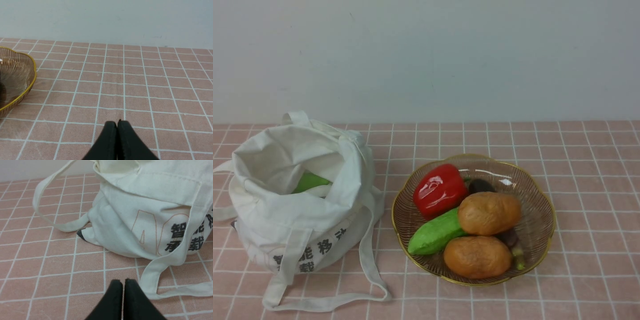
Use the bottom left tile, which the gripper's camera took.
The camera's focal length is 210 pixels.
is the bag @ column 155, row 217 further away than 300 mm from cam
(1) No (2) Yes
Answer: 1
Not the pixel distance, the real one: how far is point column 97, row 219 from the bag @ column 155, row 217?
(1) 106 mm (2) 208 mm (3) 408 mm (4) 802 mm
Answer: 1
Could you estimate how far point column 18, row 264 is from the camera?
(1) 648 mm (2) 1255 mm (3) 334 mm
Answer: 3
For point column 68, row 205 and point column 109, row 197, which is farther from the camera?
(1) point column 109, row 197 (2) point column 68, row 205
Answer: 2
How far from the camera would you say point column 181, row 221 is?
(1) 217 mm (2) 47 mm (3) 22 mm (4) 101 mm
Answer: 1
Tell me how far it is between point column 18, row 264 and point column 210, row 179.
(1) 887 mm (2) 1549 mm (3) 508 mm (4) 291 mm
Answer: 4
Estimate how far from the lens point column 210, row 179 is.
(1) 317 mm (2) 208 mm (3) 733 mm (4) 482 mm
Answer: 2
